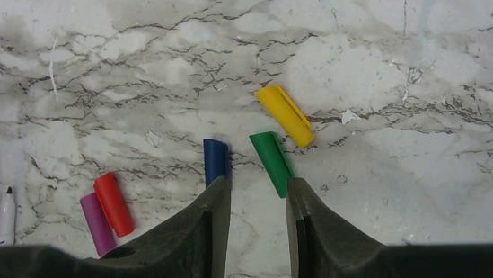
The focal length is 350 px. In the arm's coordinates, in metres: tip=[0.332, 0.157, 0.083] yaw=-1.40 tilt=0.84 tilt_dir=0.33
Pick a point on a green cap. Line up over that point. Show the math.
Green cap: at (268, 145)
Where the gripper would land: (277, 166)
Gap right in the image ≈ -0.006 m
Gap up in the image ≈ 0.012 m
Image right, in the arm's axes = (cos(yaw), sin(yaw)) = (cos(-1.40), sin(-1.40)) = (0.170, -0.985)
Image up, in the arm's axes = (-sin(yaw), cos(yaw)) = (0.985, 0.170)
Move = gap right × image right + gap up × image up = -0.006 × (0.170, -0.985) + 0.012 × (0.985, 0.170) = (0.011, 0.008) m
Target = tip + move = (0.332, 0.157) + (0.011, 0.008) = (0.343, 0.165) m
Distance to move = √(0.011² + 0.008²) = 0.014 m
Lined up before the move (within 0.02 m)? 0.014 < 0.02, so yes
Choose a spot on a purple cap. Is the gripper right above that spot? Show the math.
Purple cap: at (104, 241)
Where the gripper would land: (277, 166)
Gap right in the image ≈ -0.115 m
Gap up in the image ≈ -0.052 m
Image right, in the arm's axes = (cos(yaw), sin(yaw)) = (cos(-1.40), sin(-1.40)) = (0.170, -0.985)
Image up, in the arm's axes = (-sin(yaw), cos(yaw)) = (0.985, 0.170)
Move = gap right × image right + gap up × image up = -0.115 × (0.170, -0.985) + (-0.052) × (0.985, 0.170) = (-0.071, 0.104) m
Target = tip + move = (0.332, 0.157) + (-0.071, 0.104) = (0.261, 0.261) m
Distance to move = √((-0.071)² + 0.104²) = 0.126 m
Lined up (within 0.02 m)? 0.126 ≥ 0.02, so no
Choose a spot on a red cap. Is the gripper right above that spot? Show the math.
Red cap: at (106, 187)
Where the gripper would land: (277, 166)
Gap right in the image ≈ -0.110 m
Gap up in the image ≈ -0.016 m
Image right, in the arm's axes = (cos(yaw), sin(yaw)) = (cos(-1.40), sin(-1.40)) = (0.170, -0.985)
Image up, in the arm's axes = (-sin(yaw), cos(yaw)) = (0.985, 0.170)
Move = gap right × image right + gap up × image up = -0.110 × (0.170, -0.985) + (-0.016) × (0.985, 0.170) = (-0.034, 0.106) m
Target = tip + move = (0.332, 0.157) + (-0.034, 0.106) = (0.298, 0.263) m
Distance to move = √((-0.034)² + 0.106²) = 0.111 m
Lined up (within 0.02 m)? 0.111 ≥ 0.02, so no
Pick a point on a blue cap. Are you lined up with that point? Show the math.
Blue cap: at (215, 151)
Where the gripper would land: (277, 166)
Gap right in the image ≈ -0.037 m
Gap up in the image ≈ 0.007 m
Image right, in the arm's axes = (cos(yaw), sin(yaw)) = (cos(-1.40), sin(-1.40)) = (0.170, -0.985)
Image up, in the arm's axes = (-sin(yaw), cos(yaw)) = (0.985, 0.170)
Move = gap right × image right + gap up × image up = -0.037 × (0.170, -0.985) + 0.007 × (0.985, 0.170) = (0.001, 0.038) m
Target = tip + move = (0.332, 0.157) + (0.001, 0.038) = (0.333, 0.195) m
Distance to move = √(0.001² + 0.038²) = 0.038 m
Lined up (within 0.02 m)? 0.038 ≥ 0.02, so no
